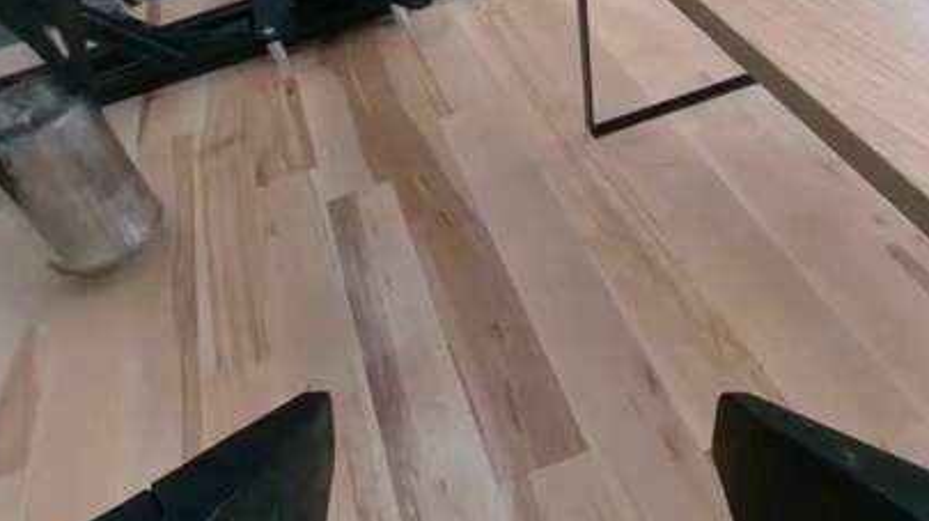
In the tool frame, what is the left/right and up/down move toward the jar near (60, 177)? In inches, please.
left by 10.1, down by 1.4
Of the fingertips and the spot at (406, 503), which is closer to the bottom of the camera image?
the spot at (406, 503)
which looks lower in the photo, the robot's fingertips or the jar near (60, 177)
the robot's fingertips
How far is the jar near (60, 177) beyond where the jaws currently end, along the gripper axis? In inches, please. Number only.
13.5
